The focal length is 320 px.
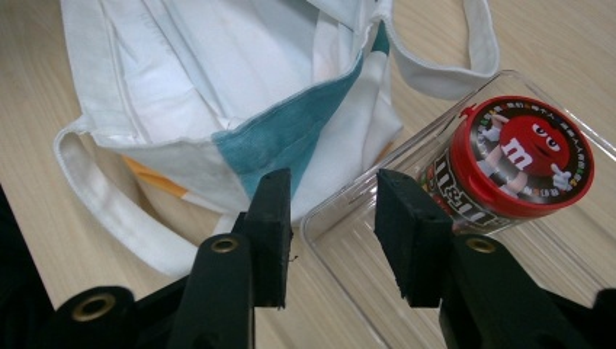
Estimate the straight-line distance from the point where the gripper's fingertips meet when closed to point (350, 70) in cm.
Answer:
6.9

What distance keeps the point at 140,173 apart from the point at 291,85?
0.444ft

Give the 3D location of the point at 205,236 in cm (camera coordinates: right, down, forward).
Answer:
(-7.0, 4.3, 21.6)

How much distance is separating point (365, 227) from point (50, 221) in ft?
0.72

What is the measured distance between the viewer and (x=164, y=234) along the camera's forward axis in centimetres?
19.6

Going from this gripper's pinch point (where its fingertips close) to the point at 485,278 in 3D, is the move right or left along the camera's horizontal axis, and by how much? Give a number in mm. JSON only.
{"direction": "right", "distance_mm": 25}

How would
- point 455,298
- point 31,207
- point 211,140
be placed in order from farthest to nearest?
point 31,207 > point 211,140 > point 455,298

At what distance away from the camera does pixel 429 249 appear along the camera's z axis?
72 millimetres

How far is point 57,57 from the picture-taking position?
0.27m

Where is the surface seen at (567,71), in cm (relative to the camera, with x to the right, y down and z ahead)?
(23.4, -9.2, 28.2)

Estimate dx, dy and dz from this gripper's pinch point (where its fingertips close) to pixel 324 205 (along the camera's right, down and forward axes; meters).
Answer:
(0.000, 0.010, 0.056)

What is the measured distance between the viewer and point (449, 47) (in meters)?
0.29

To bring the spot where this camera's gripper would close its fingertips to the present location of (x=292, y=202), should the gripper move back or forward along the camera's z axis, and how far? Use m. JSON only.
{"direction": "forward", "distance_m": 0.054}

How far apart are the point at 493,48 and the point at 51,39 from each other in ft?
1.25

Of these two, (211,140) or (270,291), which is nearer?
(270,291)

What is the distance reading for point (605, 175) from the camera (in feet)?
0.80

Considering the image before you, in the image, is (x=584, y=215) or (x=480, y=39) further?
(x=480, y=39)

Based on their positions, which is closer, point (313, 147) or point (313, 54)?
point (313, 147)

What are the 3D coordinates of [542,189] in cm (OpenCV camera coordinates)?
(11.1, 0.7, 14.8)

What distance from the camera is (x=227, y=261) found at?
64 mm

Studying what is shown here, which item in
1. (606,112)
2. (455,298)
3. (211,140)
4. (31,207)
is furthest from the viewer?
(606,112)

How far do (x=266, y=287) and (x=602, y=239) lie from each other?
0.27 meters

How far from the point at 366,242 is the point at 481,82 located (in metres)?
0.13

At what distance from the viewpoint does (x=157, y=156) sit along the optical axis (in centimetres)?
15.5

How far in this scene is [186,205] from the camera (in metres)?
0.23

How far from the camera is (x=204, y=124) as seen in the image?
22.0cm

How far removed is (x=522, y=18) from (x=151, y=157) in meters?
0.35
